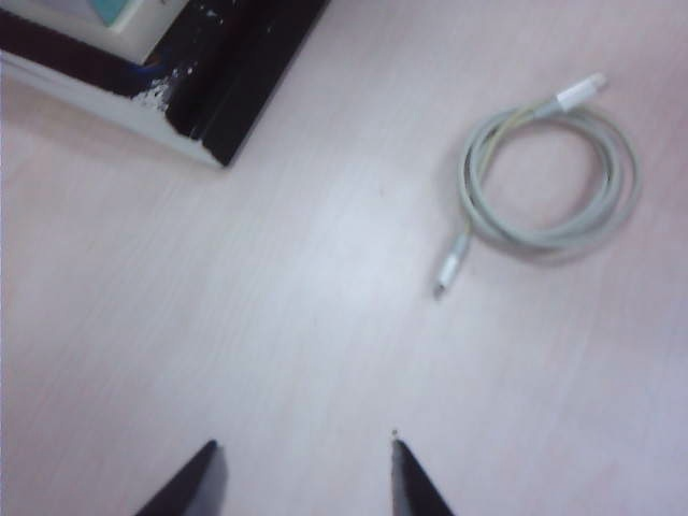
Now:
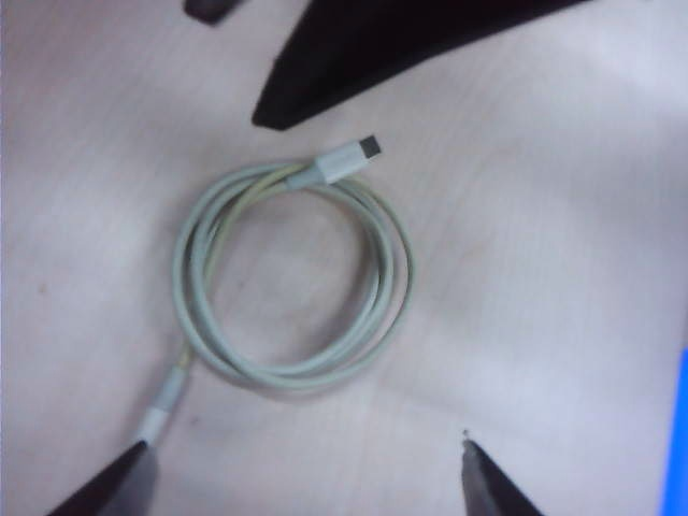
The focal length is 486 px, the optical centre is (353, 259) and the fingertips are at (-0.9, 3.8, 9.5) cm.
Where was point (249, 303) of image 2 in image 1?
[507, 199]
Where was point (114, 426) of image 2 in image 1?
[424, 272]
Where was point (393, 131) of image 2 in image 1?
[618, 73]
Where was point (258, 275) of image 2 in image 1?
[512, 182]
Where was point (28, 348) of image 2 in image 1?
[374, 225]
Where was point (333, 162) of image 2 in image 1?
[569, 96]
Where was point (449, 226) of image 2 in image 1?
[672, 139]
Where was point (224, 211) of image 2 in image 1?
[488, 137]
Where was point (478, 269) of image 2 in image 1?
out of view
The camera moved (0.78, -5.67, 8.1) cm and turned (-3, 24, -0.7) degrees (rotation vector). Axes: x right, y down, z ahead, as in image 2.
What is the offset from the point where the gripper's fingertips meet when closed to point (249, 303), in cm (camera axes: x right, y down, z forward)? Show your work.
Match in image 1: (507, 199)
Lens distortion: small
Corrected for the turn = (507, 199) rotated by (3, -24, 0.7) degrees = (299, 176)
Shift in y = 176 - 303 = -127 px
Pixels from centre = 176 - 259 = -83 px
Depth = (focal length * move down - pixels from centre * move ahead) / shift = (486 * (-5.67) - (-83) * 8.1) / (-127) = (-2755.62 - (-672.3)) / (-127) = -2083.32 / (-127) = 16.4 cm
Right of the camera = (x - centre x) * depth / focal length = (249 - 353) * 16.4 / 486 = -3.5 cm
Down from the camera = (y - centre y) * depth / focal length = (303 - 259) * 16.4 / 486 = 1.5 cm
From the fingertips = (right, down, depth) - fingertips = (-3.5, 1.5, 16.4) - (-0.9, 3.8, 9.5) = (-2.6, -2.3, 6.9) cm
Is that point where the fingertips would close? no
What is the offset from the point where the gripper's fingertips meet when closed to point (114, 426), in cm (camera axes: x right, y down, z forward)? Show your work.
Match in image 1: (424, 272)
Lens distortion: small
Corrected for the turn = (424, 272) rotated by (3, -24, 0.7) degrees = (216, 246)
Shift in y = 246 - 426 = -180 px
Pixels from centre = 246 - 259 = -13 px
Depth = (focal length * move down - pixels from centre * move ahead) / shift = (486 * (-5.67) - (-13) * 8.1) / (-180) = (-2755.62 - (-105.3)) / (-180) = -2650.32 / (-180) = 14.7 cm
Right of the camera = (x - centre x) * depth / focal length = (114 - 353) * 14.7 / 486 = -7.2 cm
Down from the camera = (y - centre y) * depth / focal length = (426 - 259) * 14.7 / 486 = 5.1 cm
From the fingertips = (right, down, depth) - fingertips = (-7.2, 5.1, 14.7) - (-0.9, 3.8, 9.5) = (-6.3, 1.3, 5.2) cm
Is that point where the fingertips would close? no
